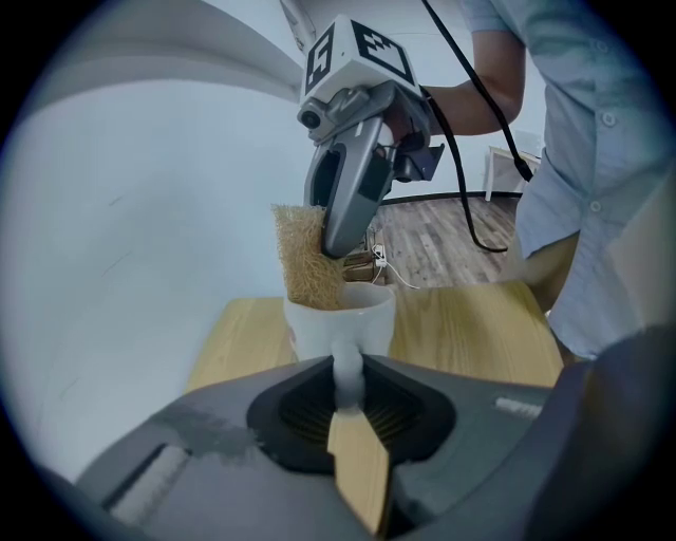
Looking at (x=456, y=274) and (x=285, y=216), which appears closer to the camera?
(x=285, y=216)

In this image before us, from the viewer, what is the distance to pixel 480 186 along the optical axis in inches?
63.25

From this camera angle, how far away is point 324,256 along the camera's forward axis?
116 mm

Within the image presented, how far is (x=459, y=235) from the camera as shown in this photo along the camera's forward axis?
1.280 meters

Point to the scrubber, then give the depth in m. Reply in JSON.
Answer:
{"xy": [308, 256], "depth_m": 0.112}

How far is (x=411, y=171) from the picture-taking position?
130 millimetres

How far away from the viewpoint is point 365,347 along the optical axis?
0.109 m

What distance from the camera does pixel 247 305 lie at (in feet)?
1.062

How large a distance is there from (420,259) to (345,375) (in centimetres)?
131.2

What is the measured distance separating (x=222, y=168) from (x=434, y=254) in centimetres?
142.0

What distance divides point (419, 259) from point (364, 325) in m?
1.278

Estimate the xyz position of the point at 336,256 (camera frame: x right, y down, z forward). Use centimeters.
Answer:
(-0.3, -1.2, 11.6)

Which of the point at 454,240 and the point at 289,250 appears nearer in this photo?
the point at 289,250

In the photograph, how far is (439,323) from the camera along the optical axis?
18.6 cm

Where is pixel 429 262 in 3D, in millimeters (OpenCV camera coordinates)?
(703, -80, 1168)

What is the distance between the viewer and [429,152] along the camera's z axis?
127 mm

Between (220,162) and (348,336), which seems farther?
(220,162)

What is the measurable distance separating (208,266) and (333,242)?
1.232 feet
